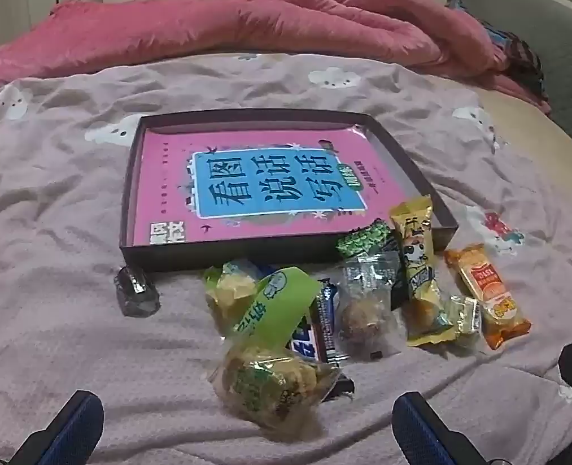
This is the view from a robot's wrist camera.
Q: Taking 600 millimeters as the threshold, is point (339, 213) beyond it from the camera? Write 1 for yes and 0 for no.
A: 0
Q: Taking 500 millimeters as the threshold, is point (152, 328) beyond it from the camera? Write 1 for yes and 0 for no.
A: 0
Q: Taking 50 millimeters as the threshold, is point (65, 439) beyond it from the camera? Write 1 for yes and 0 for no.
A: 1
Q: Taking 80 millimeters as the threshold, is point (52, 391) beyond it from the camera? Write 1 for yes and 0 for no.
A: 1
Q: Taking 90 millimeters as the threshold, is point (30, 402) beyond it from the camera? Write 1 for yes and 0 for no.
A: 1
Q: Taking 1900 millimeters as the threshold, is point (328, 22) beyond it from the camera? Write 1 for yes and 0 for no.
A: 0
